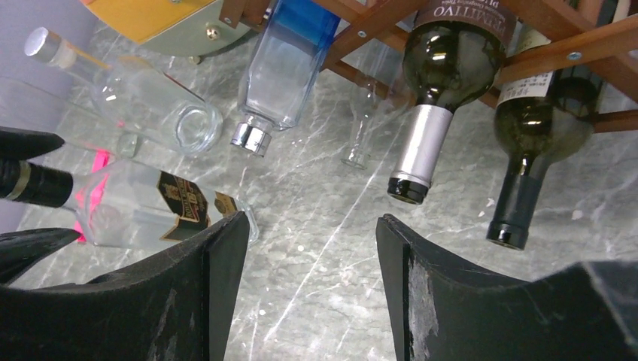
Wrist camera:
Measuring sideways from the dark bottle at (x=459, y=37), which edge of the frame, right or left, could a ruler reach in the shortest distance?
right
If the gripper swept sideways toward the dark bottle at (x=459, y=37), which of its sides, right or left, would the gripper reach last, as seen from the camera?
right
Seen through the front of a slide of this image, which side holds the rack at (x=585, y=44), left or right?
right
